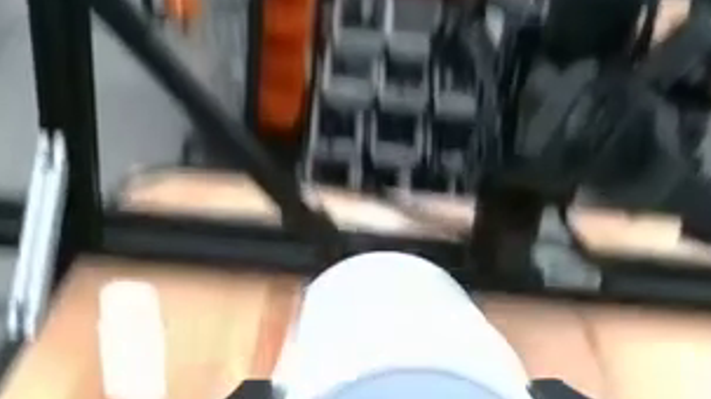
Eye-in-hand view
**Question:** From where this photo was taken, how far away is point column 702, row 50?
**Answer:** 443 mm.

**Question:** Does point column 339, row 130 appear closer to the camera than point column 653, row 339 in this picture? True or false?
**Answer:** False.

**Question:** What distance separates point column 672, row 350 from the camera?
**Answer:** 596 mm.

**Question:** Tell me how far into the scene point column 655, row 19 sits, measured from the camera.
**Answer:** 513 mm.

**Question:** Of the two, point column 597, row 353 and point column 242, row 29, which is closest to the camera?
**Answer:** Point column 597, row 353.

